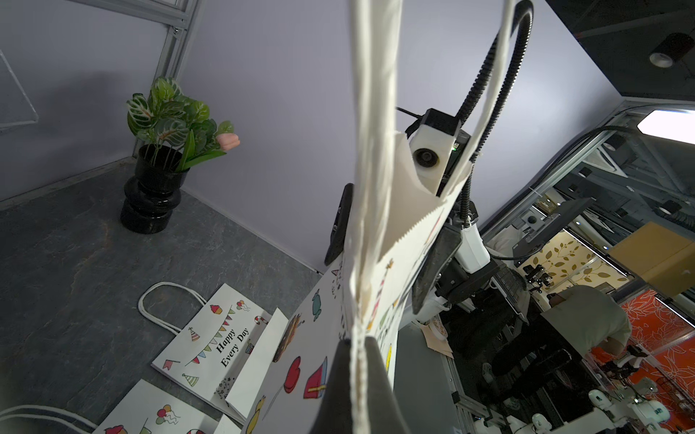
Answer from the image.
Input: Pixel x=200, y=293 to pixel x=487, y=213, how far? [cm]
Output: 84.6
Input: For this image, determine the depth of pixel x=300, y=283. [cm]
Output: 77.2
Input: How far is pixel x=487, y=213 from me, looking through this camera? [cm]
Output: 79.9
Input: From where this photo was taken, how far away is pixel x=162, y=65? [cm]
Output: 61.1
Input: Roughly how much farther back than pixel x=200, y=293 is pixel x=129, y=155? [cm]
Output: 13.0
